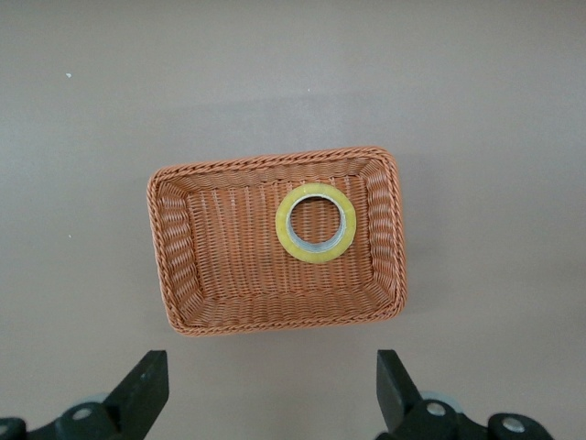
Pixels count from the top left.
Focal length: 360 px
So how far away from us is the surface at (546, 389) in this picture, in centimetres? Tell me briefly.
The surface at (546, 389) sits 57.7 centimetres from the camera.
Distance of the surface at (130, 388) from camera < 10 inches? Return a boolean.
True
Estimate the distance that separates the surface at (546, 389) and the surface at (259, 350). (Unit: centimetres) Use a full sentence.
The distance of the surface at (546, 389) from the surface at (259, 350) is about 47.4 centimetres.
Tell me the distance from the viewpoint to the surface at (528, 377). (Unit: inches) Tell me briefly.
The surface at (528, 377) sits 22.6 inches from the camera.
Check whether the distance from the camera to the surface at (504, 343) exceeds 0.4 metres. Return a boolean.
True
